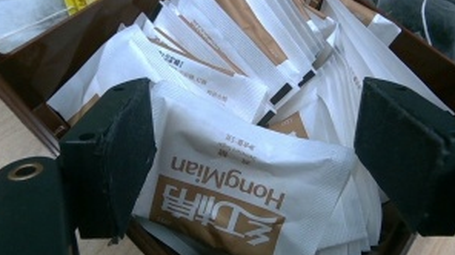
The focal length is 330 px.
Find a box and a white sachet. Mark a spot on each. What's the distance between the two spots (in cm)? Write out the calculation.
Box: at (25, 74), depth ~ 11.6 cm
White sachet: at (237, 174), depth ~ 10.6 cm
Offset across the image ~ 8.1 cm
Depth offset = 11.6 - 10.6 = 1.0 cm
Total distance = sqrt(offset across the image**2 + depth offset**2) = sqrt(8.1**2 + 1.0**2) = 8.2 cm
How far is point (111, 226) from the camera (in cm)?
7.3
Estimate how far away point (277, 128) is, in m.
0.119
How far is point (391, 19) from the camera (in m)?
0.139
